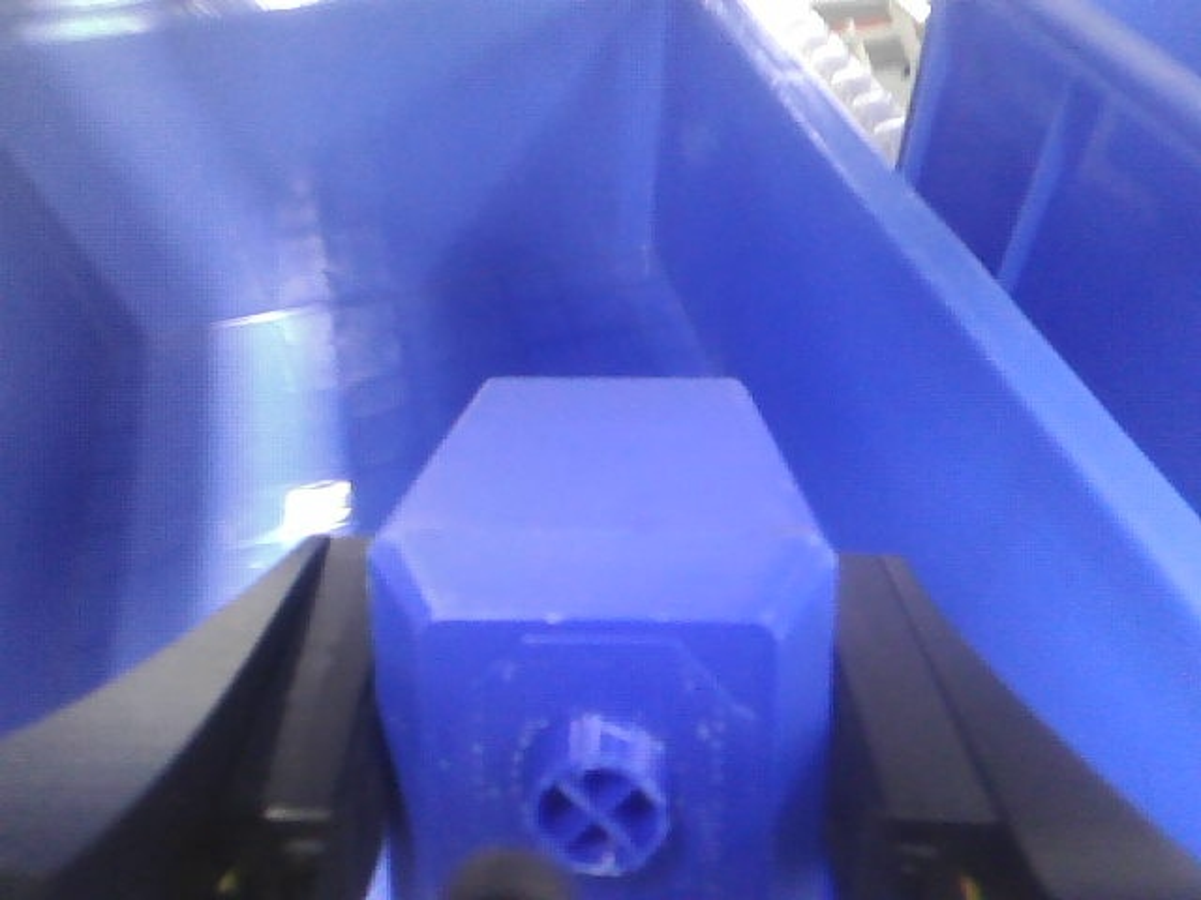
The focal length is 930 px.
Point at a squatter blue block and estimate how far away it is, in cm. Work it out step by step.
Location: (603, 570)
Edges: (376, 639), (830, 639)
Size in pixels = 830 - 376 = 454 px
Physical size ≈ 4.1 cm
Depth = focal length · physical size / size in pixels = 930 · 4.1 / 454 = 8.4 cm
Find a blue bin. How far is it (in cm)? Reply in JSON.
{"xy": [293, 224], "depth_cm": 47.4}
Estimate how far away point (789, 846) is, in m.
0.08
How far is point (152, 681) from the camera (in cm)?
8.1
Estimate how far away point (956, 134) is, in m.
0.47
